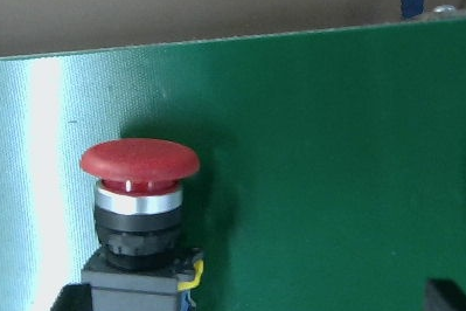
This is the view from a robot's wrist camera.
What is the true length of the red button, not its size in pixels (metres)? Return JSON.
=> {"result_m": 0.040}
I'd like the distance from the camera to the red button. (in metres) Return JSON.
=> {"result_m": 0.180}
